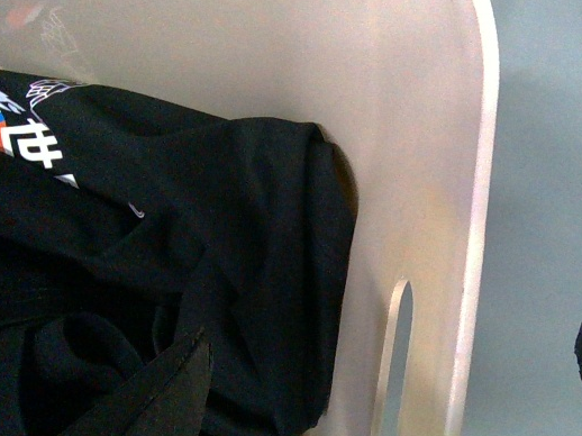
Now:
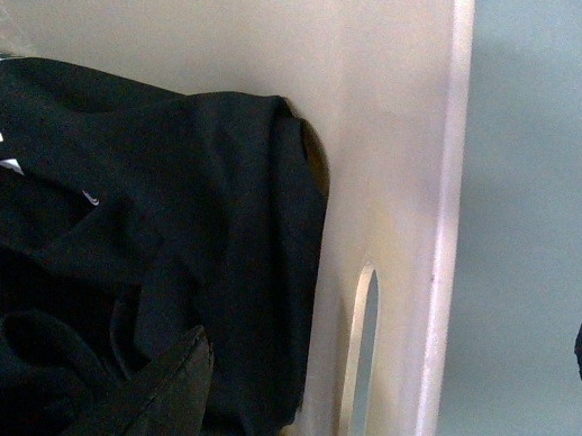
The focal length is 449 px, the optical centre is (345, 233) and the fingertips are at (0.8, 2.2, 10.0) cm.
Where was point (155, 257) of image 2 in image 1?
[196, 267]
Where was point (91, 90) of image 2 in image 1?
[146, 115]
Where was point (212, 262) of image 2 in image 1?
[250, 273]
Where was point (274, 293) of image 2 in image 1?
[305, 303]
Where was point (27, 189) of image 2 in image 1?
[81, 201]
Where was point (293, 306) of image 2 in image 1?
[323, 315]
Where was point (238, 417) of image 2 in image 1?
[271, 416]
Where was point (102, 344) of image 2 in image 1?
[145, 346]
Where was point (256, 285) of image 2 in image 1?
[290, 295]
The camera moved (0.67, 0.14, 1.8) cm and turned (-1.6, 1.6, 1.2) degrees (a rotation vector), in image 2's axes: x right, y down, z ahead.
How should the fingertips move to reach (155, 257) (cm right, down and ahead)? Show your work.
In image 1: (196, 267)
Lens distortion: small
With the camera's turn undone = (196, 267) rotated by (1.6, -1.6, -1.2) degrees = (183, 258)
Disparity in x = 183 - 155 = 28 px
Pixels from centre = 183 - 345 = -162 px
Depth = (focal length * move right - pixels from centre * move ahead) / disparity = (449 * 0.67 - (-162) * 1.8) / 28 = (300.83 - (-291.6)) / 28 = 592.43 / 28 = 21.2 cm
Right of the camera = (x - centre x) * depth / focal length = (155 - 345) * 21.2 / 449 = -9.0 cm
Down from the camera = (y - centre y) * depth / focal length = (257 - 233) * 21.2 / 449 = 1.1 cm
From the fingertips = (right, down, depth) - fingertips = (-9.0, 1.1, 21.2) - (0.8, 2.2, 10.0) = (-9.8, -1.1, 11.2) cm
Would the fingertips close on that exact spot? no
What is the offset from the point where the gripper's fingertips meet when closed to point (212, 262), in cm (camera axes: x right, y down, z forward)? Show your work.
In image 1: (250, 273)
Lens distortion: small
With the camera's turn undone = (250, 273) rotated by (1.6, -1.6, -1.2) degrees = (238, 263)
Disparity in x = 238 - 212 = 26 px
Pixels from centre = 238 - 345 = -107 px
Depth = (focal length * move right - pixels from centre * move ahead) / disparity = (449 * 0.67 - (-107) * 1.8) / 26 = (300.83 - (-192.6)) / 26 = 493.43 / 26 = 19.0 cm
Right of the camera = (x - centre x) * depth / focal length = (212 - 345) * 19.0 / 449 = -5.6 cm
Down from the camera = (y - centre y) * depth / focal length = (262 - 233) * 19.0 / 449 = 1.2 cm
From the fingertips = (right, down, depth) - fingertips = (-5.6, 1.2, 19.0) - (0.8, 2.2, 10.0) = (-6.4, -1.0, 9.0) cm
Would the fingertips close on that exact spot? no
